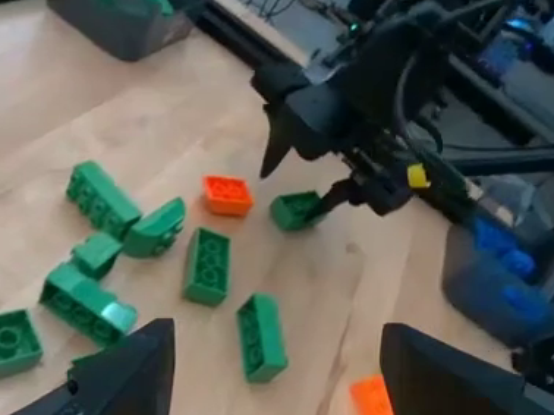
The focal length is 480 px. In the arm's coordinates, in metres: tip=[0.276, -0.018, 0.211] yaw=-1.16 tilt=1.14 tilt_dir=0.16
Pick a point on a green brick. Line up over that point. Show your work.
Green brick: pixel (5, 340)
Where the gripper would land: below the picture
Offset right in the picture ≈ -0.061 m
Offset up in the picture ≈ 0.102 m
Picture right, in the arm's axes = (cos(yaw), sin(yaw)) = (cos(-1.16), sin(-1.16)) = (0.399, -0.917)
Picture up, in the arm's axes = (-sin(yaw), cos(yaw)) = (0.917, 0.399)
Move = offset right × picture right + offset up × picture up = -0.061 × (0.399, -0.917) + 0.102 × (0.917, 0.399) = (0.069, 0.097) m
Goal = tip + move = (0.276, -0.018) + (0.069, 0.097) = (0.345, 0.079) m
Length of the move = √(0.069² + 0.097²) = 0.119 m
Lined up already (within 0.02 m)? 0.119 ≥ 0.02, so no
